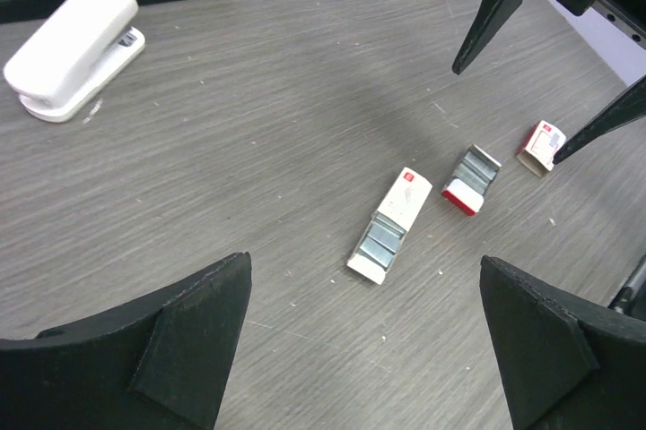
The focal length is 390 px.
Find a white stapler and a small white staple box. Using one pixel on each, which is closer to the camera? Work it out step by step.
White stapler: at (79, 49), depth ≈ 25.4 cm
Small white staple box: at (378, 248), depth ≈ 30.0 cm
Comparison: 25.4 < 30.0
Closer to the camera: white stapler
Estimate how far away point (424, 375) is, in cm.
28.4
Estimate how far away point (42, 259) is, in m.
0.230
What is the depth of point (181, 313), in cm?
9.5
